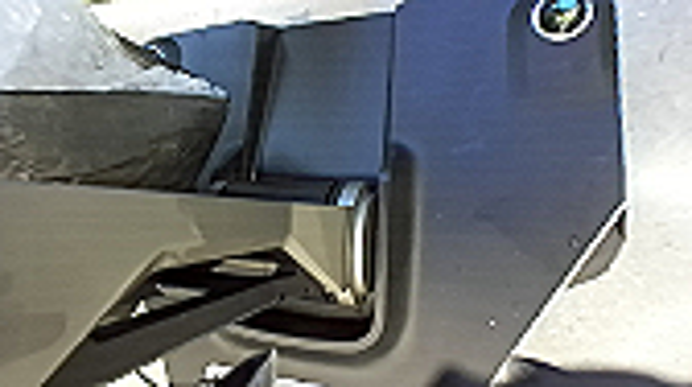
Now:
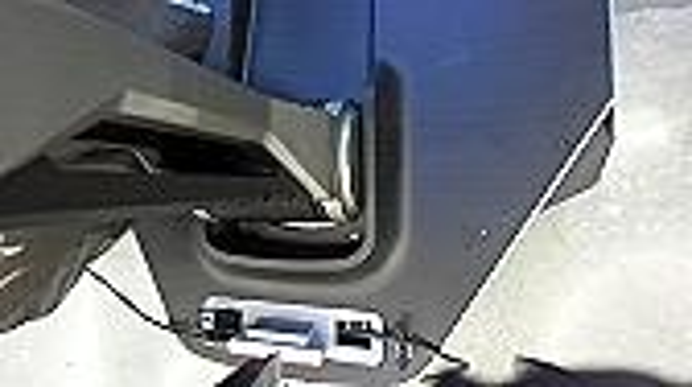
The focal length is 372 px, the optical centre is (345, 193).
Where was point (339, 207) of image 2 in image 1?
[351, 297]
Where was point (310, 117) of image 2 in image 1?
[328, 215]
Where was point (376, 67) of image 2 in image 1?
[392, 149]
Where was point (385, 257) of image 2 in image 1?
[393, 342]
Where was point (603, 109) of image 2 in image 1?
[615, 211]
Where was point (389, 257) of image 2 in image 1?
[397, 343]
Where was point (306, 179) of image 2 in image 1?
[322, 276]
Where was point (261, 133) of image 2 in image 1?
[282, 238]
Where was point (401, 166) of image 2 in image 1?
[412, 252]
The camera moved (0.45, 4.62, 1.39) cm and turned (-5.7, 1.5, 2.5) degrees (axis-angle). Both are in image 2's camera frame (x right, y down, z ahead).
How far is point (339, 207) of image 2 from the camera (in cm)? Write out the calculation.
Match in image 1: (351, 297)
Lens distortion: small
Without the rotation = (351, 297) rotated by (5.7, -1.5, -2.5) degrees = (345, 258)
Parallax in y = 258 - 207 = 51 px
Pixels from centre = 258 - 193 = 65 px
Depth = (focal length * move down - pixels from centre * move ahead) / parallax = (372 * 4.62 - 65 * 1.39) / 51 = (1718.64 - 90.35) / 51 = 1628.29 / 51 = 31.9 cm
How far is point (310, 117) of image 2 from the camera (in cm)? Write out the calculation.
Match in image 1: (328, 215)
Lens distortion: small
Without the rotation = (328, 215) rotated by (5.7, -1.5, -2.5) degrees = (318, 179)
Parallax in y = 179 - 117 = 62 px
Pixels from centre = 179 - 193 = -14 px
Depth = (focal length * move down - pixels from centre * move ahead) / parallax = (372 * 4.62 - (-14) * 1.39) / 62 = (1718.64 - (-19.46)) / 62 = 1738.1 / 62 = 28.0 cm
